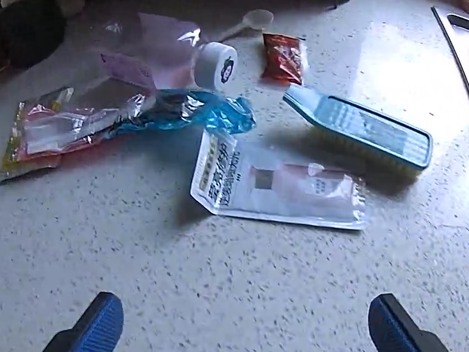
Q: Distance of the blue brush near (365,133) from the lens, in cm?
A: Looks like 22.6 centimeters.
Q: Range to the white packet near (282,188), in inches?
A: I'd say 8.8 inches.
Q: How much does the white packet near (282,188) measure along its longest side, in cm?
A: Roughly 11.6 centimeters at its longest.
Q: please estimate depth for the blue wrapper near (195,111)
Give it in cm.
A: The blue wrapper near (195,111) sits about 23.2 centimeters away.
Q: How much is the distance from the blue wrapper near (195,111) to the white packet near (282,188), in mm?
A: About 83 millimeters apart.
